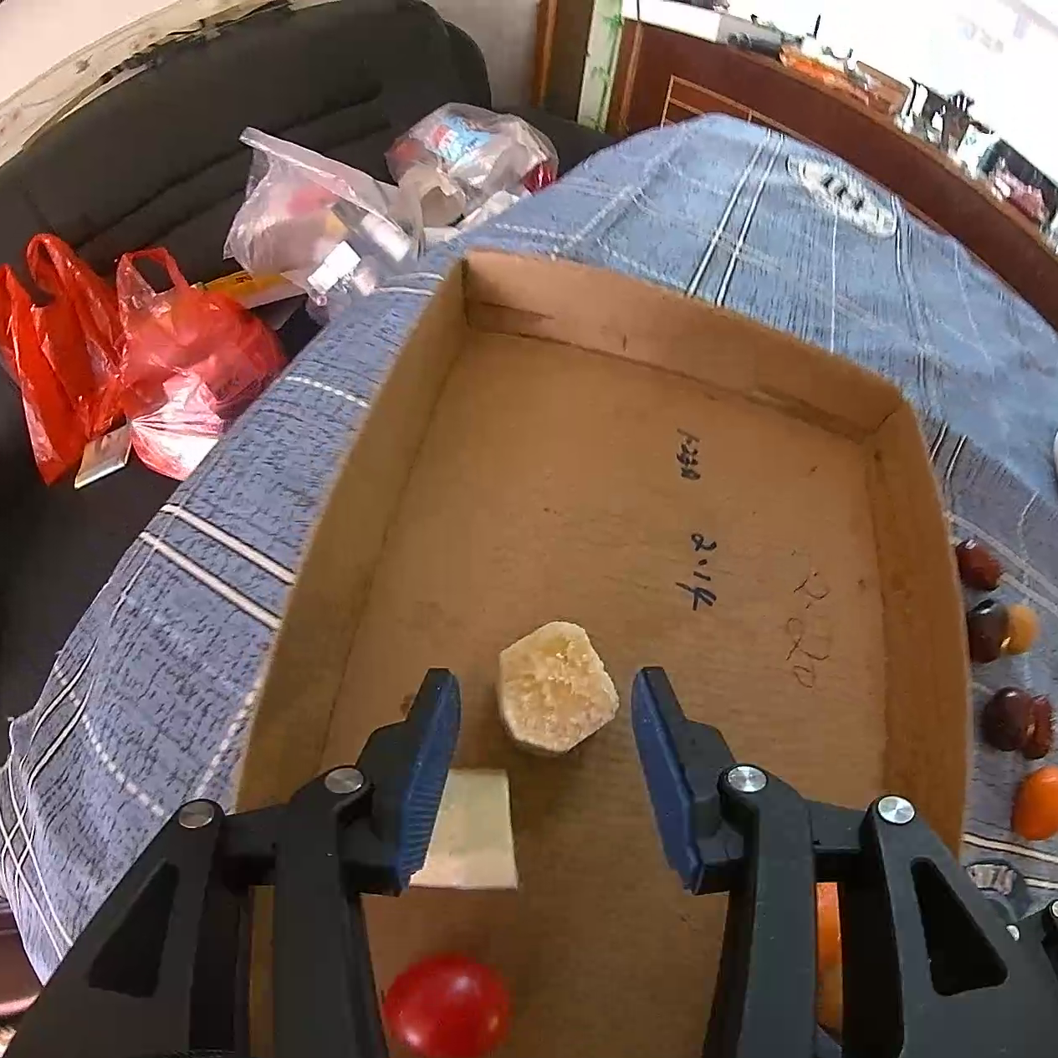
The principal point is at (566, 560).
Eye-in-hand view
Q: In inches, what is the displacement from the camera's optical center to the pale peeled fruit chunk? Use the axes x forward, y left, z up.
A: (4.7, -0.1, -1.4)
